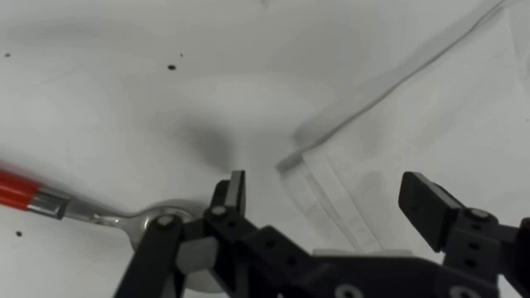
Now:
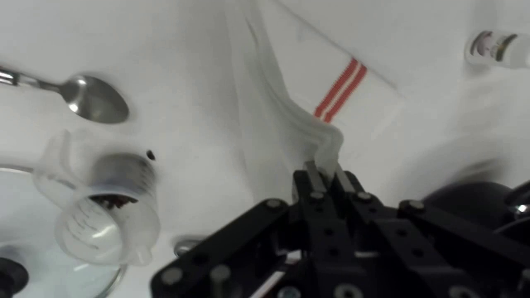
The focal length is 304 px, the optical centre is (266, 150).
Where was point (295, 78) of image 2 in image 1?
hidden
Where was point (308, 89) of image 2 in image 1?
hidden
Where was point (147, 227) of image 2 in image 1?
out of view
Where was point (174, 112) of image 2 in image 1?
hidden
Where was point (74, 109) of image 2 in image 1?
hidden
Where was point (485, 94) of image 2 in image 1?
out of view
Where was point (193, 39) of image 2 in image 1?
[345, 164]
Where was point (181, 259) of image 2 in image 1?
on the gripper
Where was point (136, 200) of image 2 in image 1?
out of view
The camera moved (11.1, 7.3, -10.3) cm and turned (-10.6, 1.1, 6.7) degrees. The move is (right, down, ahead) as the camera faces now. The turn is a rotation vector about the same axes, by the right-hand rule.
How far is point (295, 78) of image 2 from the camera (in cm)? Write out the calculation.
In image 1: hidden, so can't triangulate
Depth: about 32.8 cm
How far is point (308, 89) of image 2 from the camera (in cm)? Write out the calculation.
In image 1: hidden, so can't triangulate
Depth: about 33.9 cm
